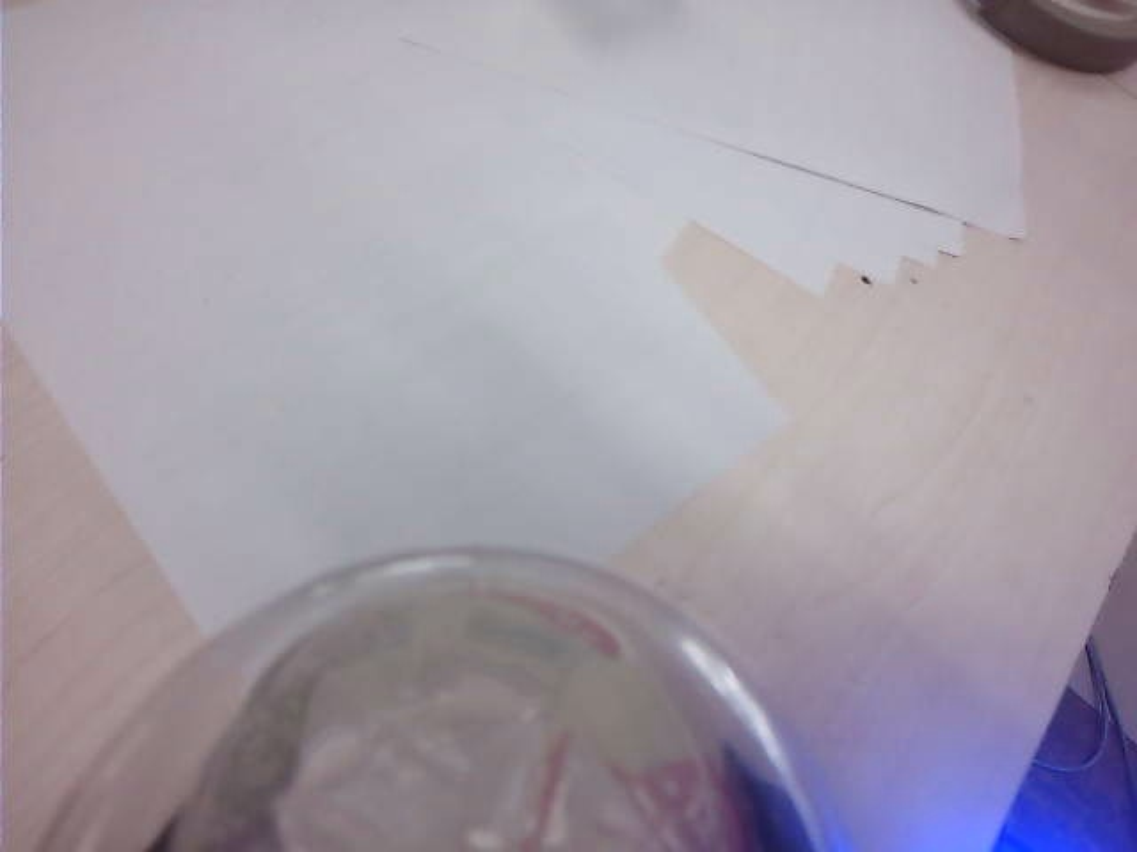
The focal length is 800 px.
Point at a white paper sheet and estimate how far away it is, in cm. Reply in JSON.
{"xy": [338, 320], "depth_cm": 28.6}
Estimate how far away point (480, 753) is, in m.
0.245
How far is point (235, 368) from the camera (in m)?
0.272
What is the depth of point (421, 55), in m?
0.339
